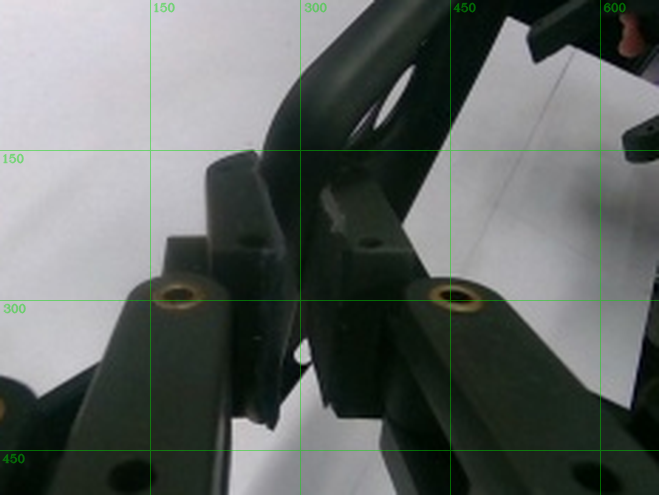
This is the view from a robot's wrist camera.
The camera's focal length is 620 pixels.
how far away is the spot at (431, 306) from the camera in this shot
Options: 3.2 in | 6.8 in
3.2 in

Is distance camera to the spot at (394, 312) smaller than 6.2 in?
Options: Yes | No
Yes

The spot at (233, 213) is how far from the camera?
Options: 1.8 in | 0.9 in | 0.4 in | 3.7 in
3.7 in

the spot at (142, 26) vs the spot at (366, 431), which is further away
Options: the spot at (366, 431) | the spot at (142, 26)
the spot at (142, 26)

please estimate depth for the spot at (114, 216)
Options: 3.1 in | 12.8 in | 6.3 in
12.8 in

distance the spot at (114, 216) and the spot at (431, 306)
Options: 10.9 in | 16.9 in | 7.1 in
10.9 in

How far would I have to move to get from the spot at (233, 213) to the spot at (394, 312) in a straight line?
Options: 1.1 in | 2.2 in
1.1 in

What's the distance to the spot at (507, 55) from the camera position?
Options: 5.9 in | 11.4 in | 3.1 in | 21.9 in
21.9 in

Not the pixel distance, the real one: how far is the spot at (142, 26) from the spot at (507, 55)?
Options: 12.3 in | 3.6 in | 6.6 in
12.3 in

